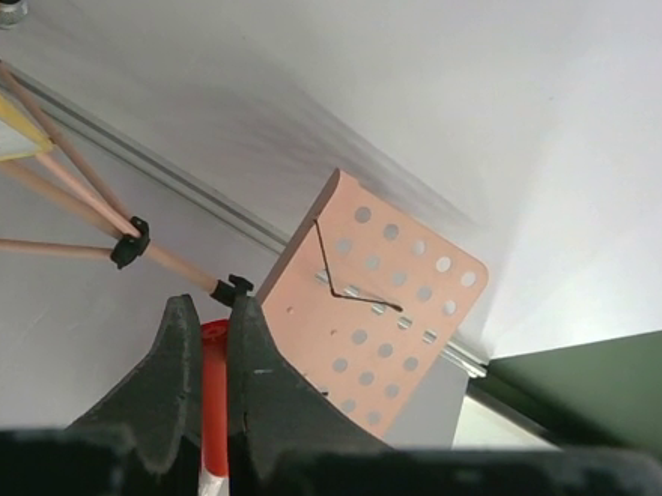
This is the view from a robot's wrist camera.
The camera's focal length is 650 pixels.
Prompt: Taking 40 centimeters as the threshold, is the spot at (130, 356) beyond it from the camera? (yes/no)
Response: yes

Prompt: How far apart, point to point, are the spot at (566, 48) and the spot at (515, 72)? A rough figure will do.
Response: about 5 centimeters

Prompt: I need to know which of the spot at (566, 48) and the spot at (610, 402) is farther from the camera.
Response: the spot at (610, 402)

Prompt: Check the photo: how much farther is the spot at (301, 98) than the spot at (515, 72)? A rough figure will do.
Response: about 11 centimeters

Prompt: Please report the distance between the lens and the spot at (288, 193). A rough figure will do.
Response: about 92 centimeters

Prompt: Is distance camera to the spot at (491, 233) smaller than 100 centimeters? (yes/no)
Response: yes

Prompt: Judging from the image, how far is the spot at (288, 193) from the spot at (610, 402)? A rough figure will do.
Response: about 70 centimeters

